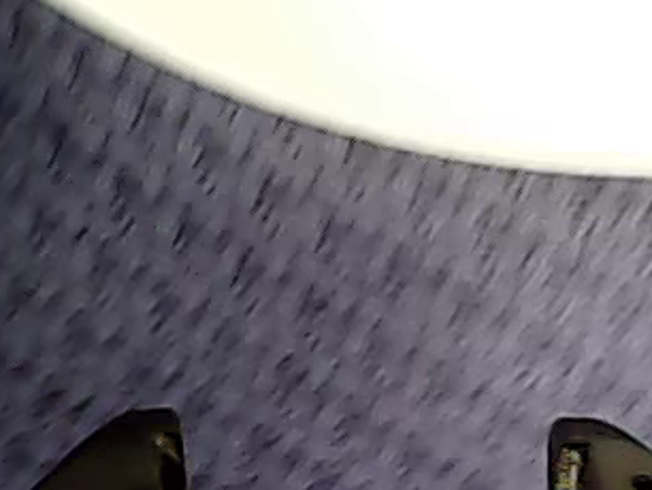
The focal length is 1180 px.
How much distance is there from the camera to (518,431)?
6.71 inches

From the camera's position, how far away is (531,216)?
0.528ft

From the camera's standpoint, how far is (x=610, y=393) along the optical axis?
6.55 inches

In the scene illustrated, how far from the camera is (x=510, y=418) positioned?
0.170 m
